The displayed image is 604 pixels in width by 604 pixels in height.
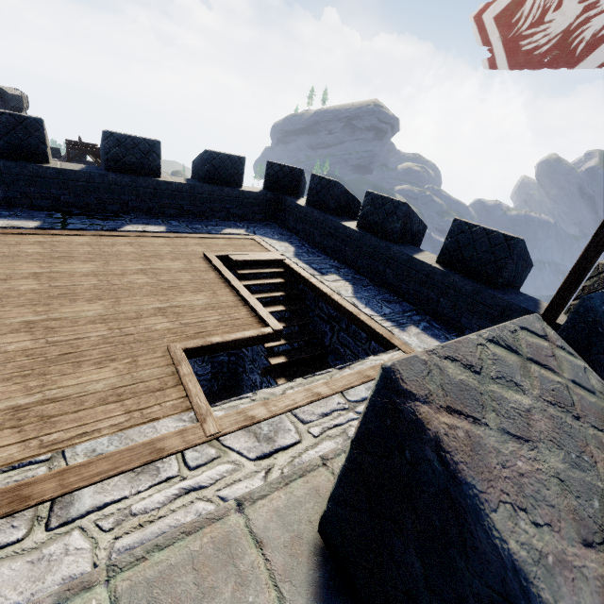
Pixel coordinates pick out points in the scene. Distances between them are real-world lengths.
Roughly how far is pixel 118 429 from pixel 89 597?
1931mm

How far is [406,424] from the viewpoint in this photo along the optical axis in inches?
36.7

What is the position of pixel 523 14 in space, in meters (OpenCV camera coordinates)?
(3.08, -4.00, 4.21)

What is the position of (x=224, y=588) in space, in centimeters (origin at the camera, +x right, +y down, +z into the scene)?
(-30, 110, 117)

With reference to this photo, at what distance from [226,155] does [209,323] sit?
7.00 m

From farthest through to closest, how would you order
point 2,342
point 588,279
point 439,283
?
point 439,283, point 588,279, point 2,342

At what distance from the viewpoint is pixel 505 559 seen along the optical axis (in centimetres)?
75

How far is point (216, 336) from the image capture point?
4.21 m

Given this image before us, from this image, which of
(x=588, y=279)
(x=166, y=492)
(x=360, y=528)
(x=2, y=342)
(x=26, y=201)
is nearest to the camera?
(x=360, y=528)

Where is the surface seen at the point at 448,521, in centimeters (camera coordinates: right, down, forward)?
(41, 62, 85)

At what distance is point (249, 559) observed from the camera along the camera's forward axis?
4.14 feet

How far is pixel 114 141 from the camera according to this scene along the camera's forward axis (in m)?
7.79

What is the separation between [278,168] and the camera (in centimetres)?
1070

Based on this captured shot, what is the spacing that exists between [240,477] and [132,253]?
531 centimetres

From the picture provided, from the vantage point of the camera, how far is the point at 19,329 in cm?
362

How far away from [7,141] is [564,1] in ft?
34.0

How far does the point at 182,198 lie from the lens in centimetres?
908

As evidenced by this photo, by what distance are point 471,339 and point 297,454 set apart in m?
2.22

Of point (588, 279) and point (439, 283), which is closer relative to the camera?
point (588, 279)

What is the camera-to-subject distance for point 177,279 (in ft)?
18.4

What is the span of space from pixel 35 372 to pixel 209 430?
1.96 meters

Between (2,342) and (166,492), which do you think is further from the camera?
(2,342)

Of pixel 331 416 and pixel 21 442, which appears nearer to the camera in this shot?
pixel 21 442
